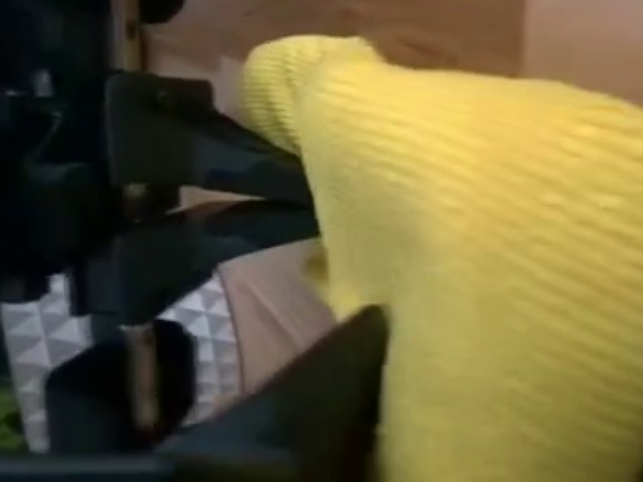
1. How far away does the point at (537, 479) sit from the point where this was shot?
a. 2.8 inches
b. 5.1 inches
a
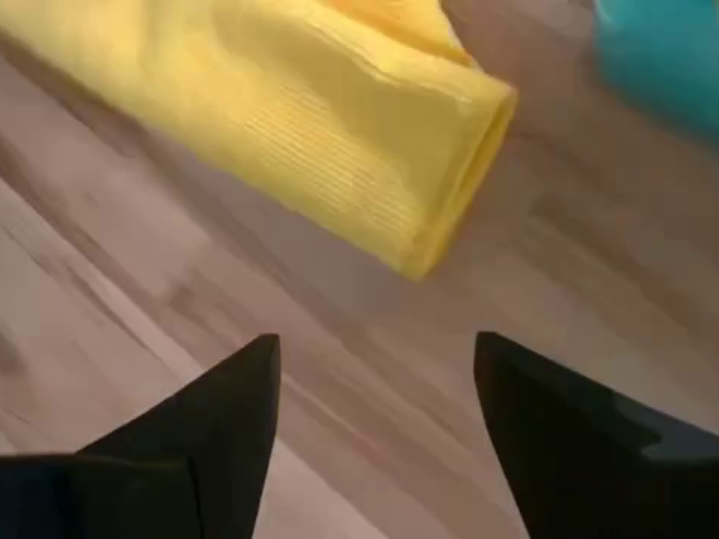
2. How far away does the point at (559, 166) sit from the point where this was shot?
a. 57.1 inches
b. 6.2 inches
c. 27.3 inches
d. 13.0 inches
b
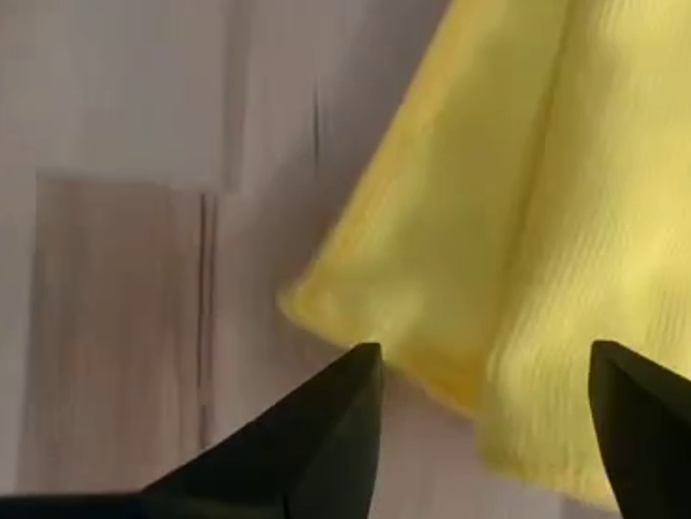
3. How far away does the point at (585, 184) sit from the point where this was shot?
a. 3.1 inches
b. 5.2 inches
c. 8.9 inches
b
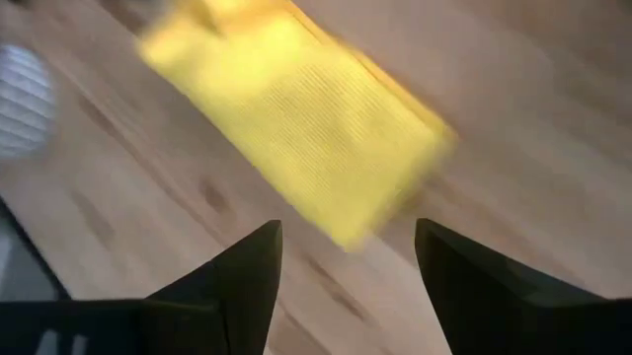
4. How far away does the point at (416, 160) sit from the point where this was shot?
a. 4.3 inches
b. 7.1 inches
b
